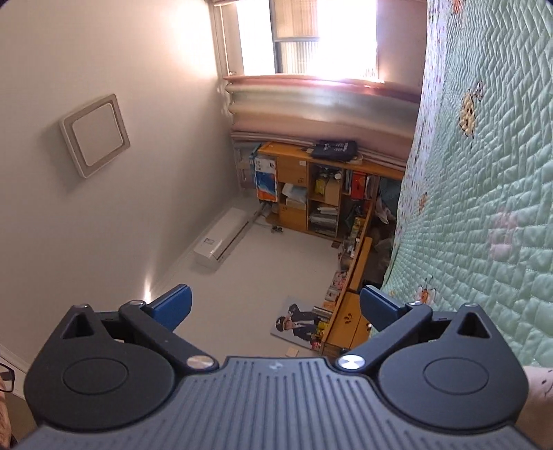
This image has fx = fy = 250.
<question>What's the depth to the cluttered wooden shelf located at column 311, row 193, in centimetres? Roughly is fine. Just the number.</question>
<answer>280</answer>
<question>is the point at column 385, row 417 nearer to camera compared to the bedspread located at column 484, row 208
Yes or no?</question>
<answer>yes</answer>
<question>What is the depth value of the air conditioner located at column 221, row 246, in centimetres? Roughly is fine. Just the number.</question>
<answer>291</answer>
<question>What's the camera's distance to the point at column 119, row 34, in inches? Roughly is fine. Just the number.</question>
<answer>51</answer>
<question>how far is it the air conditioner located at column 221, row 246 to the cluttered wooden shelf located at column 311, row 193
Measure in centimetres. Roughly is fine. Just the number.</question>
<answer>116</answer>
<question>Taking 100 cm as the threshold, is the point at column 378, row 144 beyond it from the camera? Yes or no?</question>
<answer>yes</answer>
